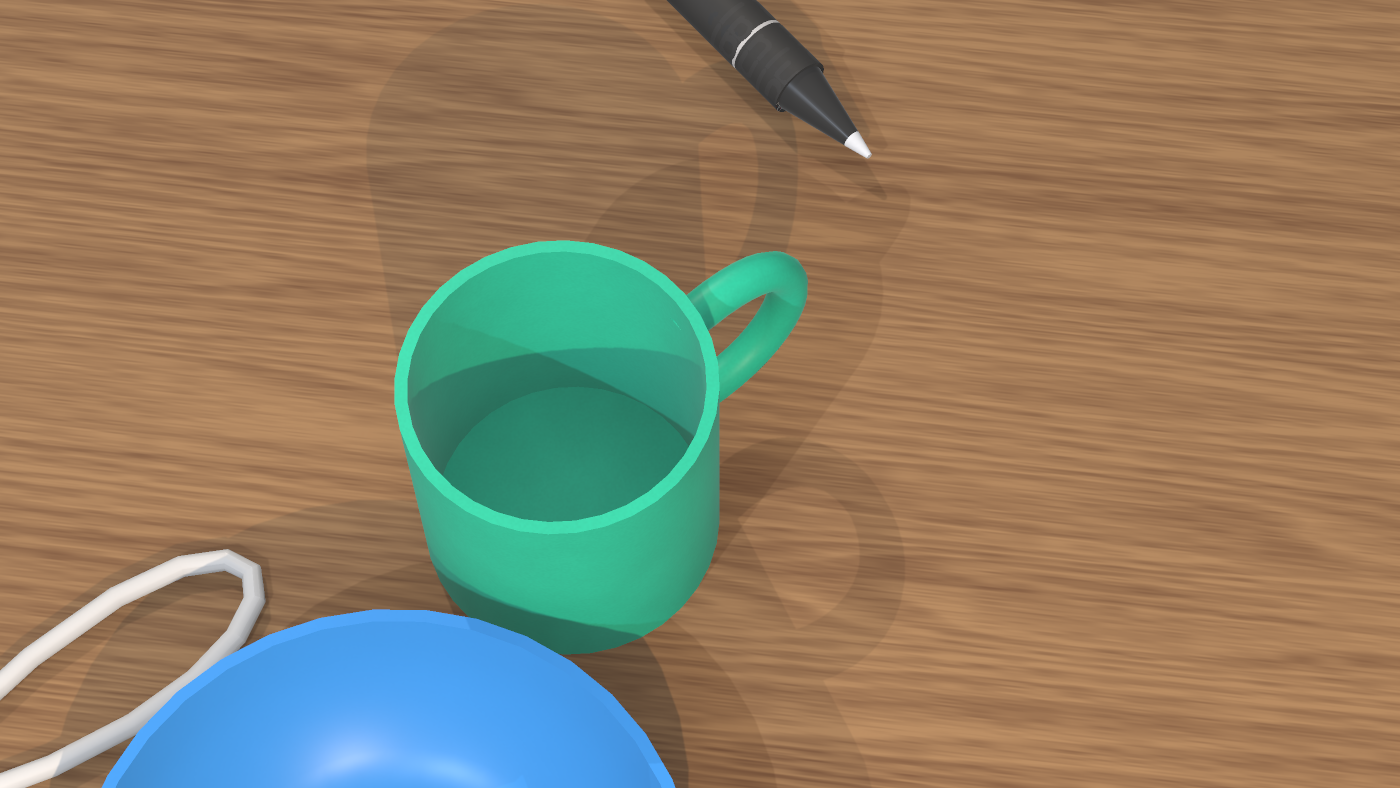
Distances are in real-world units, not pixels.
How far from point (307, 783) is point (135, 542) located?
82 millimetres

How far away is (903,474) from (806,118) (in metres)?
0.10

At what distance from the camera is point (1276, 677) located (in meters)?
0.72

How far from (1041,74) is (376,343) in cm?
19.5

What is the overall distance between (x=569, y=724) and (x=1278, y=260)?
0.23 meters

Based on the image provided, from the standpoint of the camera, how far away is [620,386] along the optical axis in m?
0.75

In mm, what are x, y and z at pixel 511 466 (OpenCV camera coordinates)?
(-48, 18, 742)

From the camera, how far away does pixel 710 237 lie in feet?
2.54

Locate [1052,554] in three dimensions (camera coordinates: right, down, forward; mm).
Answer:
(89, 40, 735)

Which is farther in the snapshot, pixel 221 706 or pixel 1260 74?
pixel 1260 74

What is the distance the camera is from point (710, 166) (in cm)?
78.3

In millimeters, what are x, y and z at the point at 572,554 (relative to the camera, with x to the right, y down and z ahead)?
(-29, 37, 665)

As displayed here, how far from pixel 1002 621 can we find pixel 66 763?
0.23 meters

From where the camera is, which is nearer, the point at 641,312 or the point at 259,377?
the point at 641,312

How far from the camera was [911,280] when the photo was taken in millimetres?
768

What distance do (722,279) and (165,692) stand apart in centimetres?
17.1

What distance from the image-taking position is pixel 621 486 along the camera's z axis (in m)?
0.74

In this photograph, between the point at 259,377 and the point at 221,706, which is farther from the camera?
the point at 259,377

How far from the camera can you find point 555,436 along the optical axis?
0.74 metres

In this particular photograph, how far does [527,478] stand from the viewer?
0.74 metres

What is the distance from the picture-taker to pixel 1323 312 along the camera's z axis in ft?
2.50
